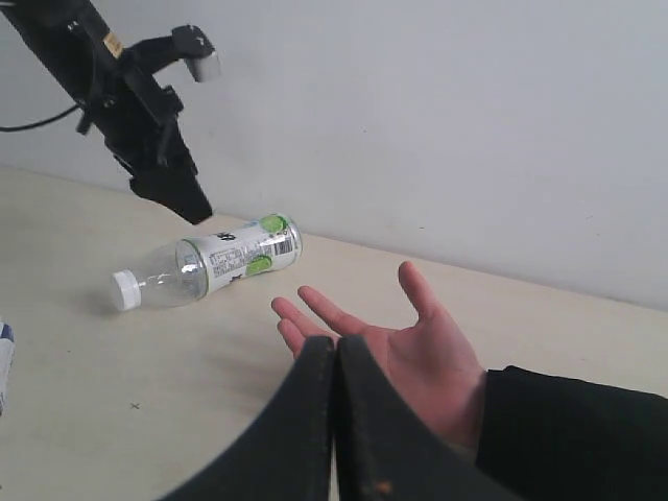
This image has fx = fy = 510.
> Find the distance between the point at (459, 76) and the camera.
I'd say 62.1 centimetres.
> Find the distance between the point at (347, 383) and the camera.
I'd say 9.3 centimetres.
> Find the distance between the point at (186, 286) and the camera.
I'd say 58.9 centimetres.
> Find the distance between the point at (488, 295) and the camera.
I'd say 65.9 centimetres.
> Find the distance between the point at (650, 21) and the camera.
I'd say 53.5 centimetres.
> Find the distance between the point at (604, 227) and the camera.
I'd say 64.6 centimetres.
